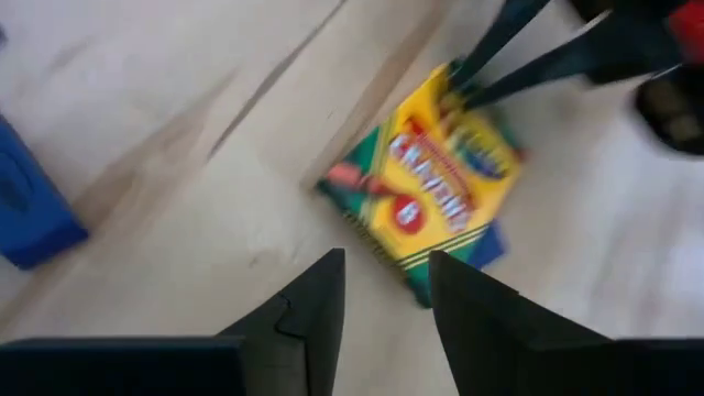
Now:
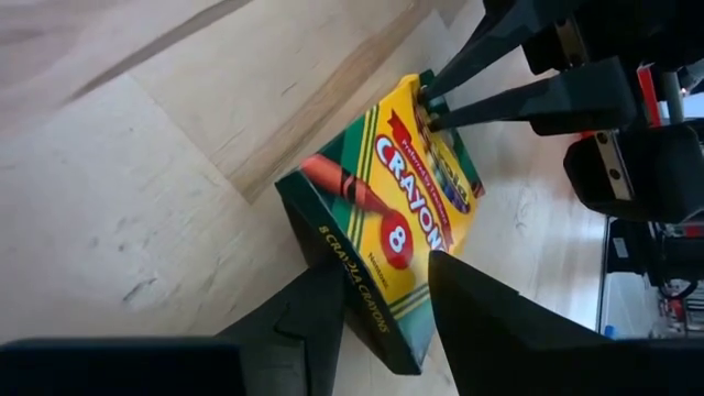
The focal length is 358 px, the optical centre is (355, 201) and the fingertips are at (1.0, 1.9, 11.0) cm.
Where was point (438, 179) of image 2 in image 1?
[461, 157]
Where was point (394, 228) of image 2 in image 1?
[404, 206]
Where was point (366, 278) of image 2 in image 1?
[379, 246]
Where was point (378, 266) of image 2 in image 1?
[391, 234]
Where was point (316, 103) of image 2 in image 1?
[355, 116]
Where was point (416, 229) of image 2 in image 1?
[428, 204]
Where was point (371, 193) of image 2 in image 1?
[384, 183]
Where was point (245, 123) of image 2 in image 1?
[306, 145]
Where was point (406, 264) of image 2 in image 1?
[416, 231]
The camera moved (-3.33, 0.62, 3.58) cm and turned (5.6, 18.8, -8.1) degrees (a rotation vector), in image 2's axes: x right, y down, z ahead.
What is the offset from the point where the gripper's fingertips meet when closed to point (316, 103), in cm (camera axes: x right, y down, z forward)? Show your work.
Match in image 1: (355, 116)
Lens distortion: small
Without the rotation = (355, 116) rotated by (-5.6, -18.8, 8.1) degrees = (245, 141)
Disparity in x = 245 - 316 = -71 px
Pixels from centre = 245 - 355 = -110 px
Depth = (focal length * move right - pixels from centre * move ahead) / disparity = (358 * (-3.33) - (-110) * 3.58) / (-71) = (-1192.14 - (-393.8)) / (-71) = -798.34 / (-71) = 11.2 cm
Right of the camera = (x - centre x) * depth / focal length = (316 - 355) * 11.2 / 358 = -1.2 cm
Down from the camera = (y - centre y) * depth / focal length = (103 - 201) * 11.2 / 358 = -3.1 cm
From the fingertips = (right, down, depth) - fingertips = (-1.2, -3.1, 11.2) - (1.0, 1.9, 11.0) = (-2.2, -5.0, 0.2) cm
Is that point where the fingertips would close? no
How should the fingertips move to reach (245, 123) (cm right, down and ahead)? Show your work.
Match in image 1: (306, 145)
Lens distortion: small
Without the rotation = (306, 145) rotated by (-5.6, -18.8, 8.1) degrees = (185, 161)
Disparity in x = 185 - 245 = -60 px
Pixels from centre = 185 - 355 = -170 px
Depth = (focal length * move right - pixels from centre * move ahead) / disparity = (358 * (-3.33) - (-170) * 3.58) / (-60) = (-1192.14 - (-608.6)) / (-60) = -583.54 / (-60) = 9.7 cm
Right of the camera = (x - centre x) * depth / focal length = (245 - 355) * 9.7 / 358 = -3.0 cm
Down from the camera = (y - centre y) * depth / focal length = (123 - 201) * 9.7 / 358 = -2.1 cm
From the fingertips = (right, down, depth) - fingertips = (-3.0, -2.1, 9.7) - (1.0, 1.9, 11.0) = (-4.0, -4.0, -1.3) cm
Is that point where the fingertips would close? no
